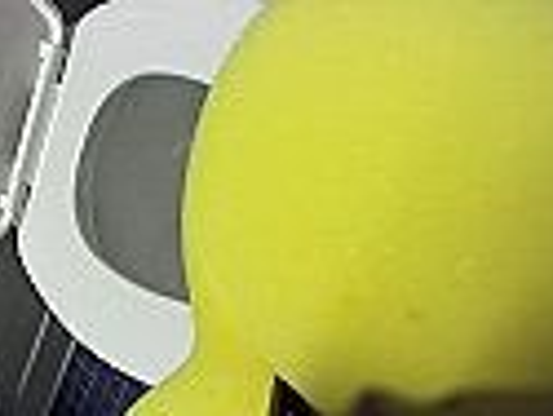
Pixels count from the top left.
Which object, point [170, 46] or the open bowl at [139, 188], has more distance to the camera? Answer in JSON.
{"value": "open bowl at [139, 188]"}

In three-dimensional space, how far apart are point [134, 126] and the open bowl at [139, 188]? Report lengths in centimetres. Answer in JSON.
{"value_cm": 7.6}

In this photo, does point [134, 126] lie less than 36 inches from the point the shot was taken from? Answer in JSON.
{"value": true}

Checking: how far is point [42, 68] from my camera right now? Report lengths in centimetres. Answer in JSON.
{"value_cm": 42.8}

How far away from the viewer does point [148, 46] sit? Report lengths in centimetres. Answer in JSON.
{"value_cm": 40.0}

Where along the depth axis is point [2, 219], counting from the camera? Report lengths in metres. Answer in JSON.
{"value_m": 0.447}

